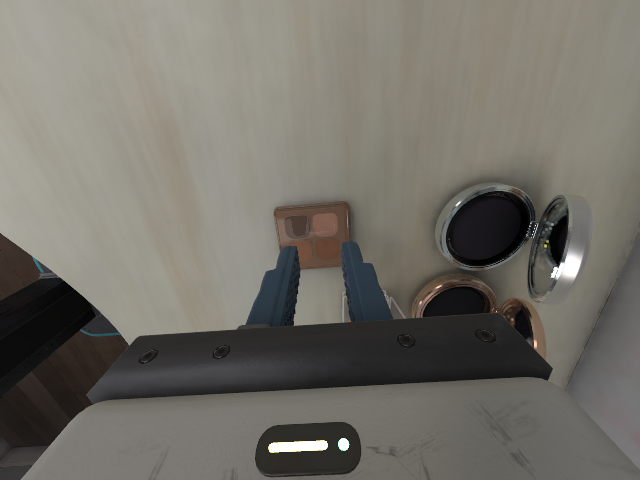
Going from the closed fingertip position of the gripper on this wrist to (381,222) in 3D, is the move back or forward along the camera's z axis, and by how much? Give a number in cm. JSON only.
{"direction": "forward", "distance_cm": 3.7}

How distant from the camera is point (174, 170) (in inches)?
7.20

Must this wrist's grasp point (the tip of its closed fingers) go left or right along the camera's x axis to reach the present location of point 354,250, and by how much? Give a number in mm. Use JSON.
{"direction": "right", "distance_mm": 20}

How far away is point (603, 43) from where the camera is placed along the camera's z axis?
0.153 meters

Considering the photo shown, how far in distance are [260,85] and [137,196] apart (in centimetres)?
12.4

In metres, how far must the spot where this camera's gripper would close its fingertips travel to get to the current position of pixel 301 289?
0.074

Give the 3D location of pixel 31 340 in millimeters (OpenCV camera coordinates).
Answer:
(-750, 261, 648)

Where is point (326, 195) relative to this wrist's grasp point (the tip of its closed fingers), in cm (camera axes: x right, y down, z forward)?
(0.5, -4.5, 2.8)

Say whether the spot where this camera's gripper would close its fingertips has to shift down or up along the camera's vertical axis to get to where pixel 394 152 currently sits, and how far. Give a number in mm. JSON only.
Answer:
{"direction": "up", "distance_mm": 74}

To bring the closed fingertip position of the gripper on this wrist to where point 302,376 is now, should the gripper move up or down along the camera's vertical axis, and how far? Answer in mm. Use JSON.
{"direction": "down", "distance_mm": 21}

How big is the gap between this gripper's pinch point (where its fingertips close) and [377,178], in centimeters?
7.5

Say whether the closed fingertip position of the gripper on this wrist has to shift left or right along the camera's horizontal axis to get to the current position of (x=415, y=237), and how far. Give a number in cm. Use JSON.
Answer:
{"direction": "right", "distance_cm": 7.9}

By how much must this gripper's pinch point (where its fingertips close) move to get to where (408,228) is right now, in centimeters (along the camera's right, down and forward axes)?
(7.2, -2.1, 3.9)

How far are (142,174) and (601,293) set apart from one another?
406 millimetres

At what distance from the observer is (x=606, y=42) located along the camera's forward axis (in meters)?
0.153

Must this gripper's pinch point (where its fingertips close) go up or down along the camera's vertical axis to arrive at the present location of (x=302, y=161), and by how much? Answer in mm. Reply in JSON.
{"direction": "up", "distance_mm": 68}

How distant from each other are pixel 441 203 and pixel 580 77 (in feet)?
0.363

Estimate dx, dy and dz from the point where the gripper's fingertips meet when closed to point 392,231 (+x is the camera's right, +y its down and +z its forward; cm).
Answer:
(5.9, -1.8, 4.0)

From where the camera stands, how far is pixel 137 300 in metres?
0.231

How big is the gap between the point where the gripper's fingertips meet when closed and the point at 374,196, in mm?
67
